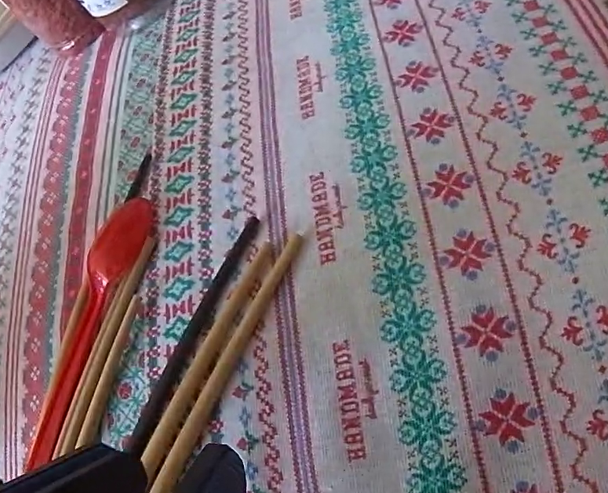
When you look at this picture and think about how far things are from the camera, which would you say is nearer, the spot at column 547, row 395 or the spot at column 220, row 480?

the spot at column 220, row 480

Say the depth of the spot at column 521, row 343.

0.165 metres

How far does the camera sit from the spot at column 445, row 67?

0.228 metres

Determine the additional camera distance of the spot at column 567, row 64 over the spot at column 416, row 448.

0.032 metres

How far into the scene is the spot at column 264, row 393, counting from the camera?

0.201 metres

